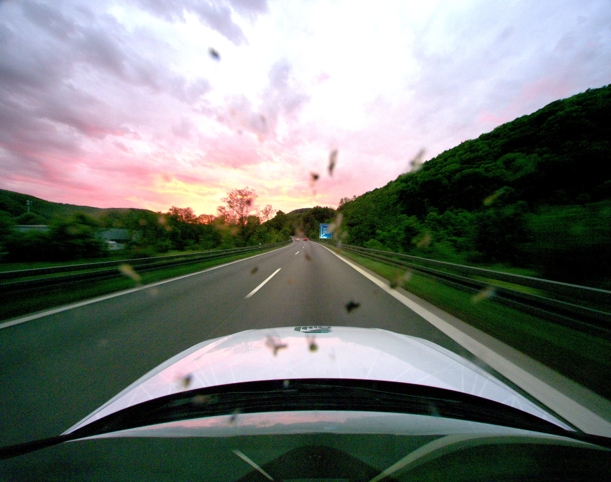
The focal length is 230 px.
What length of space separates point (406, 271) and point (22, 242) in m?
72.1

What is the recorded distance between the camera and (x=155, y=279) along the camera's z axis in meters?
9.35

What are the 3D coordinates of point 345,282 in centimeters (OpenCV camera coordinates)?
(128, 150, 810)

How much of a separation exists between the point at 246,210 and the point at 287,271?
41878mm

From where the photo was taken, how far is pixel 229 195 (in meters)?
46.5

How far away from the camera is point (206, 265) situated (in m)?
14.0

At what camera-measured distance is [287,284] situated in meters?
7.88

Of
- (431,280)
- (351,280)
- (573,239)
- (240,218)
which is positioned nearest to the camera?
(431,280)

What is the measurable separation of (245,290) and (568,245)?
12.2m

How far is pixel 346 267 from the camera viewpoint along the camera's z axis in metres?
12.3

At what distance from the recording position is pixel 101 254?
62.2 metres

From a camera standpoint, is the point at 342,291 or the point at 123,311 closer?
the point at 123,311

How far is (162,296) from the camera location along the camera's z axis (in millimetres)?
6528

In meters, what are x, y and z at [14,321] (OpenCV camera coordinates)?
(-5.83, 1.60, 4.52)

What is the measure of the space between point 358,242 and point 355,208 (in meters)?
6.59

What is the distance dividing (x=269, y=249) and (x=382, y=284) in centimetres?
2893

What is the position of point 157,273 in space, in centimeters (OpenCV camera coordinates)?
(-650, 141, 974)

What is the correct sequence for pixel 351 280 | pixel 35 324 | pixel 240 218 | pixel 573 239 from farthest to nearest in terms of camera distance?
pixel 240 218 → pixel 573 239 → pixel 351 280 → pixel 35 324

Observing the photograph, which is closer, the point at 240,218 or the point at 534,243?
the point at 534,243

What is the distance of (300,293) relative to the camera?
21.5 ft

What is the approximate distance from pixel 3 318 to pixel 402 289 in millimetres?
9369

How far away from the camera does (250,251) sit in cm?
2421

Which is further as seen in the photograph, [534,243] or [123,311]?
[534,243]
